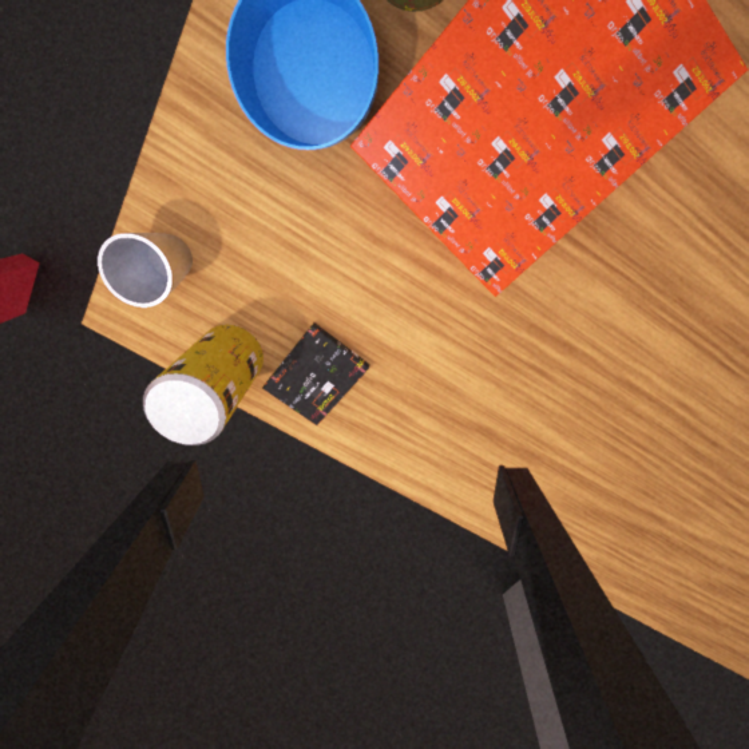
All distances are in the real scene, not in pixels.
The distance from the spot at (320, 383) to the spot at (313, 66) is 27 centimeters.
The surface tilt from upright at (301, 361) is 90 deg.
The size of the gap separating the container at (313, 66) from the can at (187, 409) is 17 centimeters.
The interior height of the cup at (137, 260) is 6 centimeters.
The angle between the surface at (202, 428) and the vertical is 90 deg.
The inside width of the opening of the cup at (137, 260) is 5 centimeters.
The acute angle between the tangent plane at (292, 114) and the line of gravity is 90 deg.
